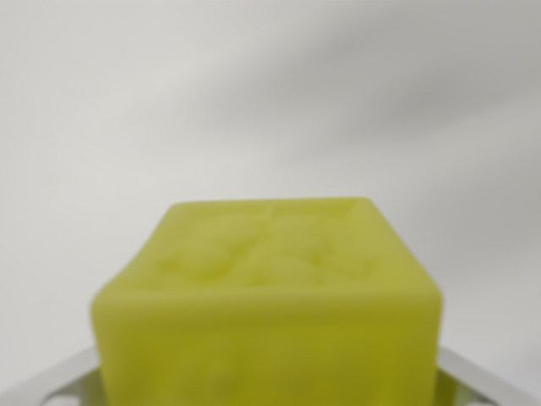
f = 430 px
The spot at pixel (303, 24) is 0.000 metres above the table.
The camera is 0.320 metres above the table.
